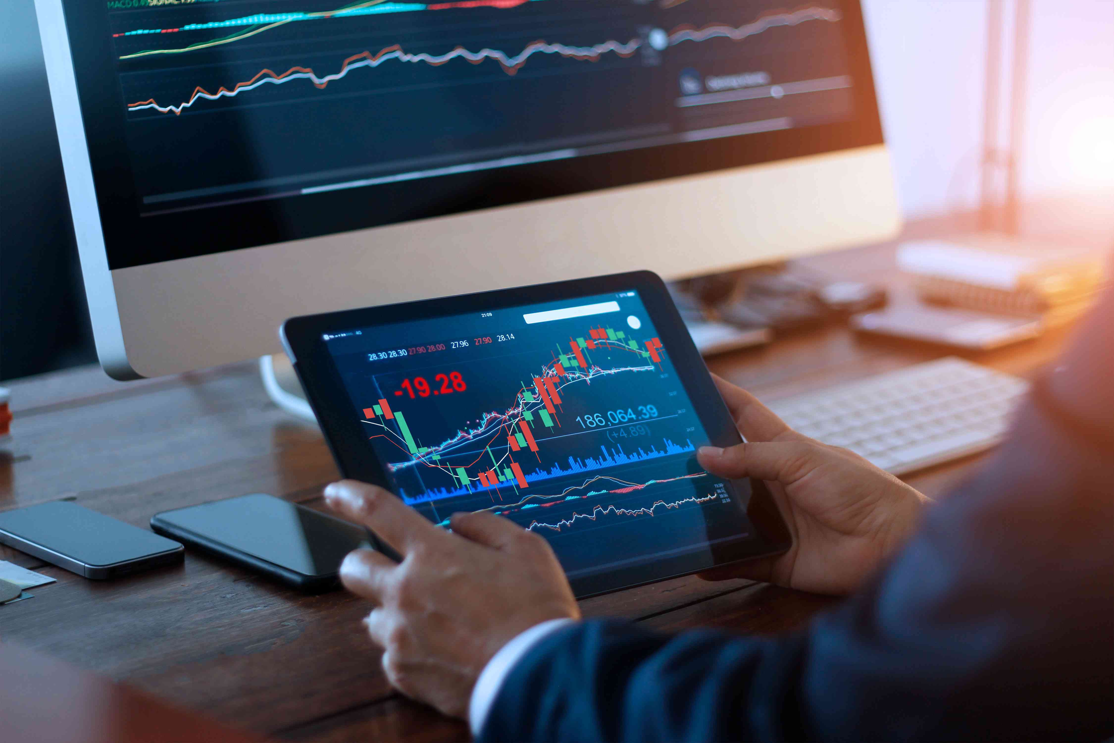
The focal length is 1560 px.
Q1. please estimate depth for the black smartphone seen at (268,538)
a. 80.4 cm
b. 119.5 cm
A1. a. 80.4 cm

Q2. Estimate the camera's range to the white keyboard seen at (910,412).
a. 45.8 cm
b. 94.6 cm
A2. b. 94.6 cm

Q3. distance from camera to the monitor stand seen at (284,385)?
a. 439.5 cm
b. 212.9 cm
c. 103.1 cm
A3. c. 103.1 cm

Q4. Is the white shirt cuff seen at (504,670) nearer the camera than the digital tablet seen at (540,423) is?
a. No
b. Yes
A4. b. Yes

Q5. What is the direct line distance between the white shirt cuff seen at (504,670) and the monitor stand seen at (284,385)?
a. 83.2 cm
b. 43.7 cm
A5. b. 43.7 cm

